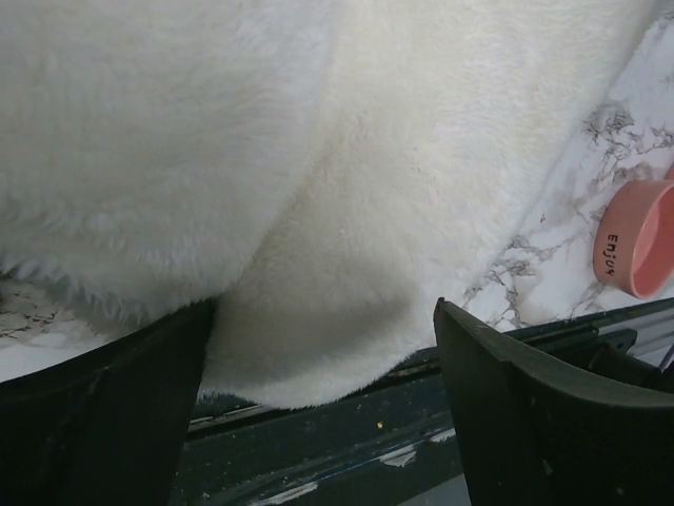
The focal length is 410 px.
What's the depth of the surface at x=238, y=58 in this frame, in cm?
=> 10.5
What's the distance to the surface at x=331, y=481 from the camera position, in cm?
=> 30.9
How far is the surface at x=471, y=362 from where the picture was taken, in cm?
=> 10.9
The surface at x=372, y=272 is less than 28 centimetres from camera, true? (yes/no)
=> yes
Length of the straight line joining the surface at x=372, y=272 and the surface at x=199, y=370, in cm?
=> 6.9
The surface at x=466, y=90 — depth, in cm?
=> 14.2
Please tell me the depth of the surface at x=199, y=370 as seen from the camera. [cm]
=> 13.9
